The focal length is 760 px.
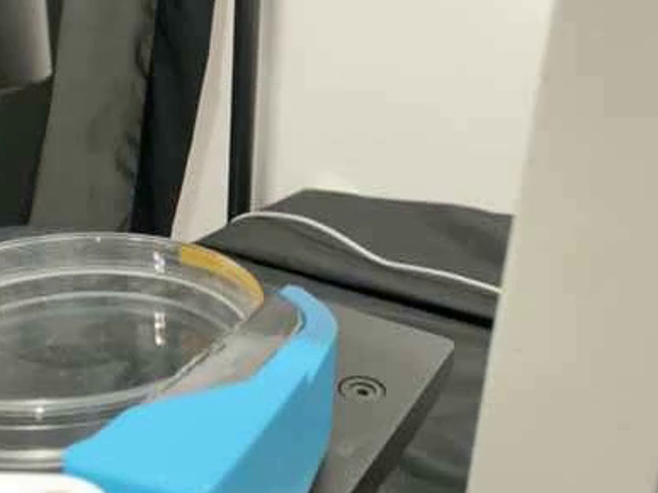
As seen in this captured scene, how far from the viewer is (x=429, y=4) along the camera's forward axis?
87.9 centimetres

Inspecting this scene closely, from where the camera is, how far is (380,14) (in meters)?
0.91

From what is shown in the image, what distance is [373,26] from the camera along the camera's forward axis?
91.7 cm

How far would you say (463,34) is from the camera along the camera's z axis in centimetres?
87.3

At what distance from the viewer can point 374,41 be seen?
92.2 centimetres

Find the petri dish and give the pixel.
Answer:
[53, 334]

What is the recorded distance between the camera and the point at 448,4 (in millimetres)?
870

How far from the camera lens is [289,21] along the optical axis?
0.96m
